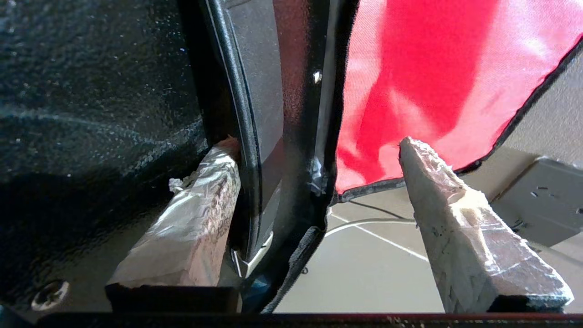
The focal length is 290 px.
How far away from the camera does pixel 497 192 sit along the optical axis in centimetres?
40.4

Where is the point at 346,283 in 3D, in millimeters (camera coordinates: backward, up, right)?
(-622, -250, 116)

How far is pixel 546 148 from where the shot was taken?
315 millimetres

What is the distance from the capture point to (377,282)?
610 millimetres

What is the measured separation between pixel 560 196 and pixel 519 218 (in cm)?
7.5

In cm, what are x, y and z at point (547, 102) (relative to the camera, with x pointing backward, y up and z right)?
(-28.5, 6.2, 25.2)

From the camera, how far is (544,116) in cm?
29.5

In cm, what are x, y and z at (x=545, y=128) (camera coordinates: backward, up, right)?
(-30.2, 3.9, 26.6)

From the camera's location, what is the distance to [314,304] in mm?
609

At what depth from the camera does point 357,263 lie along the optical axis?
2.095 ft

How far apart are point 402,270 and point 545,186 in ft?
1.11

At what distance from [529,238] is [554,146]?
17.5cm

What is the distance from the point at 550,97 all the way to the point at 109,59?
36.3 cm

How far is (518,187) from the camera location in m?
0.38

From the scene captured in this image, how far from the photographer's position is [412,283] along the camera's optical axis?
0.60 meters

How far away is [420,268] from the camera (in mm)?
611

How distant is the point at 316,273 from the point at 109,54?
0.63 metres
